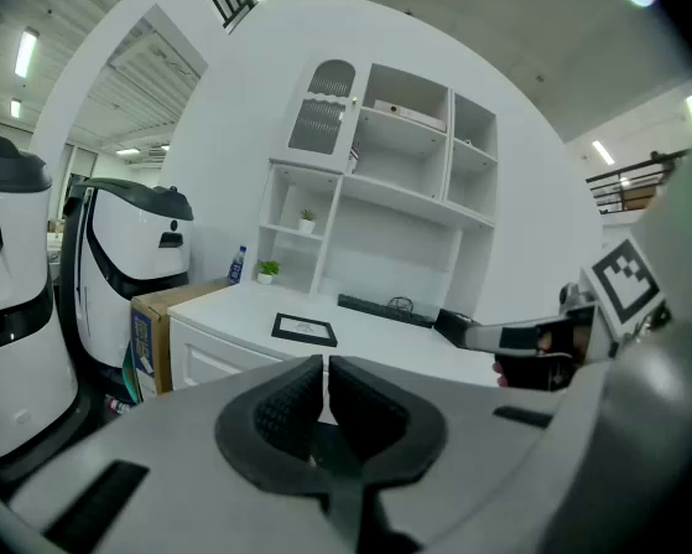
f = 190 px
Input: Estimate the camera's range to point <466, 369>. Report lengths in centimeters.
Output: Roughly 46.6 cm
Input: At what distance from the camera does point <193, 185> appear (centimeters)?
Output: Roughly 93.5 cm
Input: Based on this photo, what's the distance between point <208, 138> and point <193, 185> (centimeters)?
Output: Roughly 36.2 cm
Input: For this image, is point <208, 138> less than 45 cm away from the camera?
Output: No
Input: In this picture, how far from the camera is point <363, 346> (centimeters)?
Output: Roughly 47.4 cm
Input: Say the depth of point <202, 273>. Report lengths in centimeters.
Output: Roughly 101.1 cm
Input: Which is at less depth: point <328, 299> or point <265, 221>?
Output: Point <265, 221>
